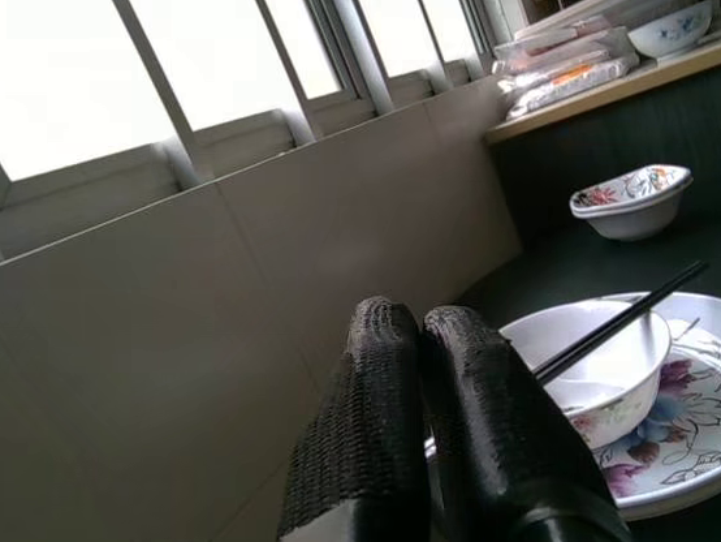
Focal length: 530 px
point <89, 108> camera distance - 47.5cm
estimated 3D distance, point <484, 392> to point <298, 487> - 2.6cm
distance from camera to point <298, 487> - 6.4cm
distance point <168, 519> to point <89, 108> - 34.8cm
point <531, 180> vs point <484, 392> nearer camera - point <484, 392>
point <571, 309> to point <531, 180> straight line - 49.7cm
